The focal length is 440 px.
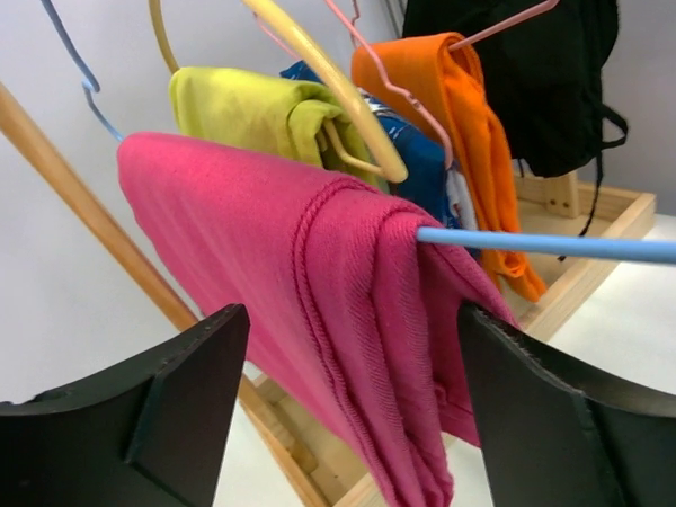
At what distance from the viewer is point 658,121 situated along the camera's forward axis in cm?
57.5

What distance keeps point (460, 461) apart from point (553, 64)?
40.2 cm

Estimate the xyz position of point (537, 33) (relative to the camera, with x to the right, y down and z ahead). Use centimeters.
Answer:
(18.5, -20.3, 40.0)

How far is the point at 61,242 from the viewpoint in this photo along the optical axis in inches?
21.60

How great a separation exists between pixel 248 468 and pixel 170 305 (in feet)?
0.98

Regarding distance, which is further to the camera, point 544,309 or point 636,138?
point 636,138

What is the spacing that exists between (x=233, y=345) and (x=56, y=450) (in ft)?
0.26

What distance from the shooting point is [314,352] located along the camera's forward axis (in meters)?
0.16

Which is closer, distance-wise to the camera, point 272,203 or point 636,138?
point 272,203

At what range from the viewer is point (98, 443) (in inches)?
2.56

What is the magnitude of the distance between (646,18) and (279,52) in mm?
481

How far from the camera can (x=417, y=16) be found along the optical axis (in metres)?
0.52

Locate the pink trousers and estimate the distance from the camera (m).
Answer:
[298,279], 0.143 m

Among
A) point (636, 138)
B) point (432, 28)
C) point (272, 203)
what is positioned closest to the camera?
point (272, 203)

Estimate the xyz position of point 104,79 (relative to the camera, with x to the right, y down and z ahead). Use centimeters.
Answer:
(-28.3, -21.1, 53.7)

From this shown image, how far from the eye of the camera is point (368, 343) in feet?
0.46

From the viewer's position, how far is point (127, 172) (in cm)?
27.5

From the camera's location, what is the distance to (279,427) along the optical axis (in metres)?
0.46
